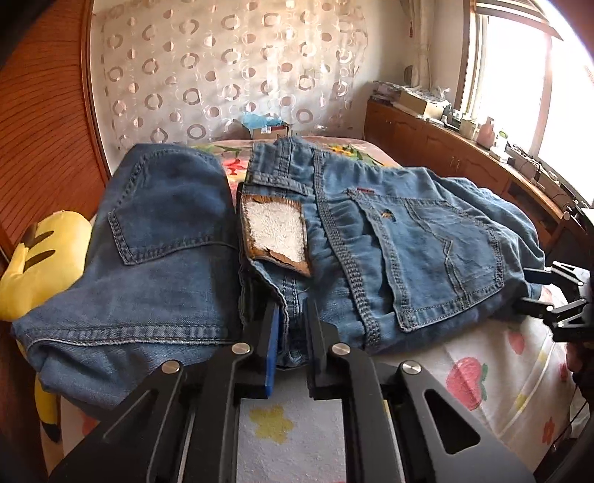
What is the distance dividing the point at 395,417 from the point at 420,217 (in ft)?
0.641

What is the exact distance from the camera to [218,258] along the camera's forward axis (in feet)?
0.472

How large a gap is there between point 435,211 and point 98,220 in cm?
34.5

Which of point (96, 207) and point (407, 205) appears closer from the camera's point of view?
point (407, 205)

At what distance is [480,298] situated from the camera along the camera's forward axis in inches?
5.37

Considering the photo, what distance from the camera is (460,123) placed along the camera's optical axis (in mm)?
1201

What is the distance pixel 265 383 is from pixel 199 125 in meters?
1.923

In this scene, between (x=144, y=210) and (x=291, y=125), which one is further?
(x=291, y=125)

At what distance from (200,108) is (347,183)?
1.765 m

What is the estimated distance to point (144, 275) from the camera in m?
0.122

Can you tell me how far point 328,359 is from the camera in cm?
7.4

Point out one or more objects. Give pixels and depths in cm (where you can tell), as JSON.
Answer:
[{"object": "pants", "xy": [371, 238], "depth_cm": 16.0}, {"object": "bed", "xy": [494, 375]}, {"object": "yellow plush toy", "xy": [45, 256]}]

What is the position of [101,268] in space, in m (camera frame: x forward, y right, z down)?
(0.134, -0.148, 0.013)

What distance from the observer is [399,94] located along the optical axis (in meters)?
1.413

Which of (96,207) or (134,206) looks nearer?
(134,206)

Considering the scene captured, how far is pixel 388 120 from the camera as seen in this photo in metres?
1.600

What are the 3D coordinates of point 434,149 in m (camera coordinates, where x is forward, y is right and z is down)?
(1.269, 1.004, -0.716)

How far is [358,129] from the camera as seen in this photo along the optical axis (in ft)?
6.196
